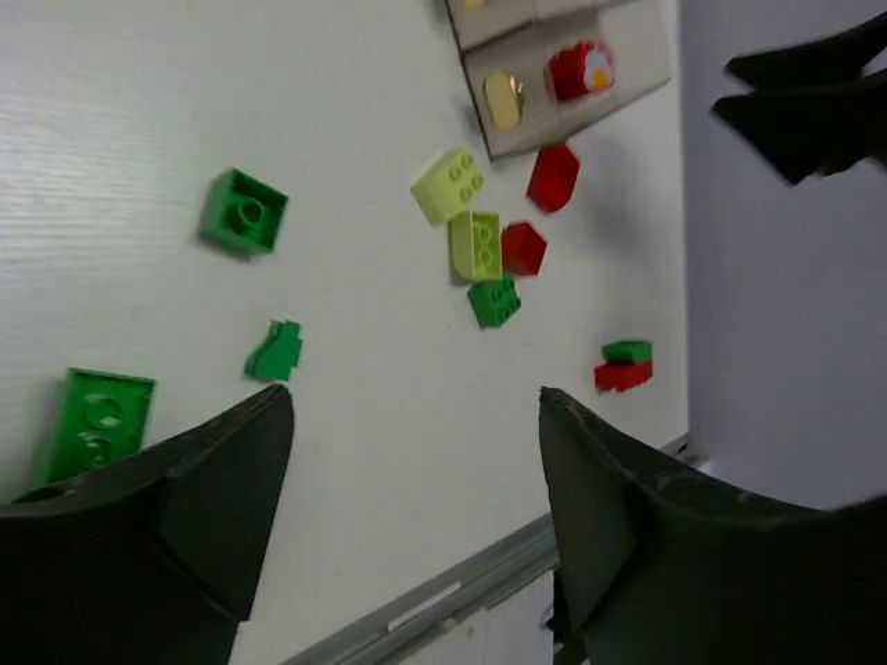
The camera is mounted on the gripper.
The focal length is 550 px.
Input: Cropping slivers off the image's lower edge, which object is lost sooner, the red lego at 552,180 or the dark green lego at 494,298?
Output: The dark green lego.
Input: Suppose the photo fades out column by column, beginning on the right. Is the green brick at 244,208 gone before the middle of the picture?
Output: No.
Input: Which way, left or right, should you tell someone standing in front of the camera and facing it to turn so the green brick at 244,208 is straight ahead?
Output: Right.
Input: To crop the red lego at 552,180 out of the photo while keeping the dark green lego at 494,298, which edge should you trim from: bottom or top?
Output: Top.
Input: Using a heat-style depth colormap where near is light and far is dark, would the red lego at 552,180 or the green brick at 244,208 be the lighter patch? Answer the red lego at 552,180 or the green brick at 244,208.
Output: The green brick.
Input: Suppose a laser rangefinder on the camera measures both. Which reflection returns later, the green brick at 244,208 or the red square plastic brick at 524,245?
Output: The red square plastic brick.
